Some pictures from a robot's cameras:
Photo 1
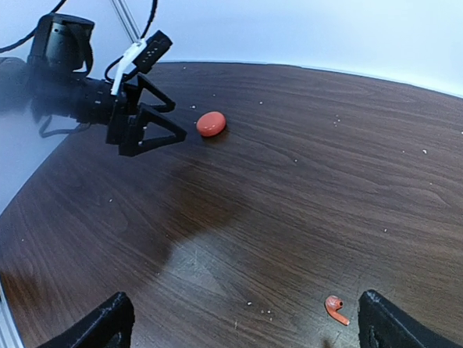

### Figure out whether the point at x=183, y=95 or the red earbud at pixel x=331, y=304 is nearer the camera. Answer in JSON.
{"estimate": "red earbud at pixel x=331, y=304"}

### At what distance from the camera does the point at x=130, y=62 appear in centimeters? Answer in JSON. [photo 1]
{"estimate_cm": 27.8}

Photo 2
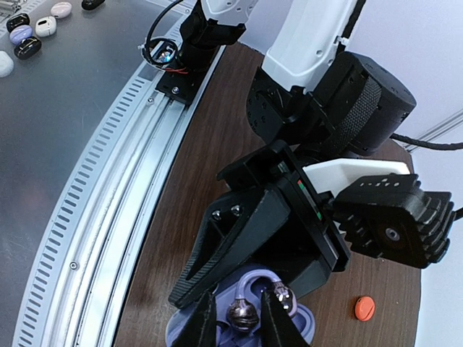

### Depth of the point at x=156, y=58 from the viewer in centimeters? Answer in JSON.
{"estimate_cm": 41.8}

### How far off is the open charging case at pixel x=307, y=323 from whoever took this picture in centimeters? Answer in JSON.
{"estimate_cm": 9.2}

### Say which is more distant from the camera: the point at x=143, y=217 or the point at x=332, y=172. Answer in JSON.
{"estimate": "point at x=143, y=217"}

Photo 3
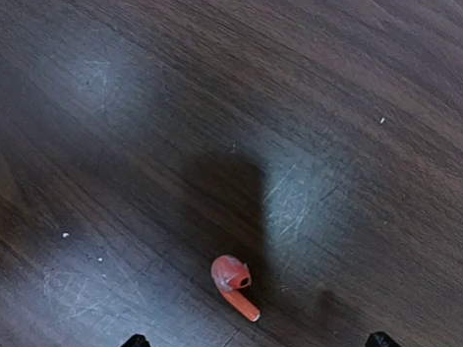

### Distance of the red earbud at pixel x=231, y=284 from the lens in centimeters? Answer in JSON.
{"estimate_cm": 13.0}

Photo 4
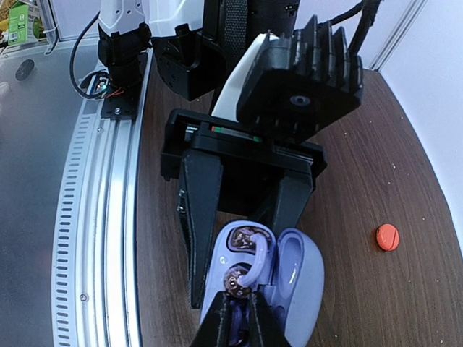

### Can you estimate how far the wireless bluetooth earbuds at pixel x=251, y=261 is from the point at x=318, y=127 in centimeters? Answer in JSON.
{"estimate_cm": 6.1}

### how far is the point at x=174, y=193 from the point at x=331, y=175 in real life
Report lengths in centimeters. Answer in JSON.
{"estimate_cm": 27.7}

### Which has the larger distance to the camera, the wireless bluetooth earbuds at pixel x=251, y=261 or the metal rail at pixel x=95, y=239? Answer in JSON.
{"estimate": "metal rail"}

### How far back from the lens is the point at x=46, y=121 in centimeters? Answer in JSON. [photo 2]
{"estimate_cm": 29.1}

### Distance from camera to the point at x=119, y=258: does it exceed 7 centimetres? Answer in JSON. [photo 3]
{"estimate": true}

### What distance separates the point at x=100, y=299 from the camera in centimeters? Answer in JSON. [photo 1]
{"estimate_cm": 28.9}

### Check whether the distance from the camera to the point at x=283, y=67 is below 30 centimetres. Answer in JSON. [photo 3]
{"estimate": true}

